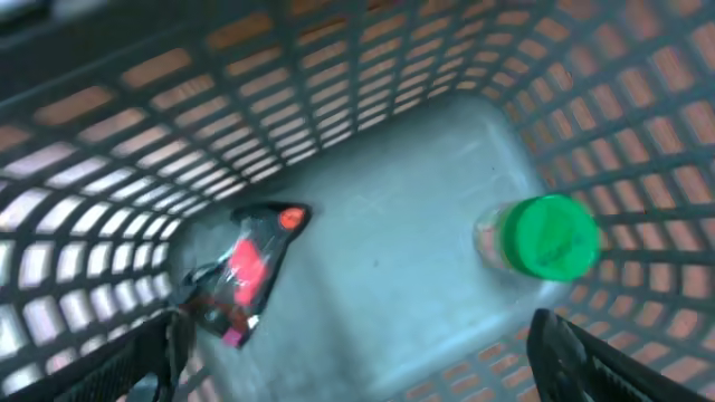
### From the camera's angle, does the green cap seen at <541, 233> head right if it's pushed away from the red packet seen at <251, 268>?
yes

### After a horizontal flip of this photo, the gripper would be on which side of the red packet seen at <251, 268>: right or left?
left

### After turning this image 90 degrees to the left, is the green cap seen at <541, 233> in the bottom or top half?
top

